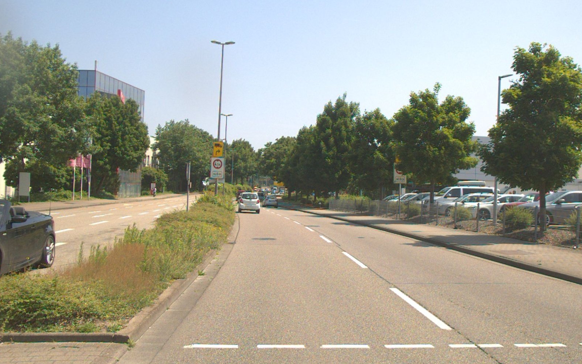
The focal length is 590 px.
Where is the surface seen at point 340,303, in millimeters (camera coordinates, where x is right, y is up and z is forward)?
(718, -1661, 8470)

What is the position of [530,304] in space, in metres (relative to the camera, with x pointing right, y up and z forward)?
(3.46, -1.69, 8.47)

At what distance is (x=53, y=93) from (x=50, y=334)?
51020 millimetres

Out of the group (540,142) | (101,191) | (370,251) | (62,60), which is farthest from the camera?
(101,191)

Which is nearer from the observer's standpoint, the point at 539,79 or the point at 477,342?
the point at 477,342

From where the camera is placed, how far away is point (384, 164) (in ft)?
142

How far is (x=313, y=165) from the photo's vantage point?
6523 centimetres

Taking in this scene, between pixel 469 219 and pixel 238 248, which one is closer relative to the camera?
pixel 238 248

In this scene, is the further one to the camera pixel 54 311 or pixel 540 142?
pixel 540 142

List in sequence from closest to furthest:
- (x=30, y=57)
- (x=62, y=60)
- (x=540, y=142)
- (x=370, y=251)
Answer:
(x=370, y=251)
(x=540, y=142)
(x=30, y=57)
(x=62, y=60)

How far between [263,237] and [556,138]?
409 inches

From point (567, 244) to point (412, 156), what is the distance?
1568 cm

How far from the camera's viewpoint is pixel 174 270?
950 centimetres

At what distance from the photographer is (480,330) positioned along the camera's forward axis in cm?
680

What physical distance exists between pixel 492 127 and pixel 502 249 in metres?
7.27

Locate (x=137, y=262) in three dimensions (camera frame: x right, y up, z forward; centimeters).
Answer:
(-252, -126, 974)

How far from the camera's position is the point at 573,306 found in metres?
8.37

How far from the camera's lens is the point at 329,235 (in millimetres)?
22071

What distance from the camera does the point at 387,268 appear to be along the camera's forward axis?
1272 cm

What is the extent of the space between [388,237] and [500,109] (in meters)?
5.78

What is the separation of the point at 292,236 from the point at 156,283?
41.8 feet

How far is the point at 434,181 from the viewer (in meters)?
34.7

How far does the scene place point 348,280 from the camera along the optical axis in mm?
10789
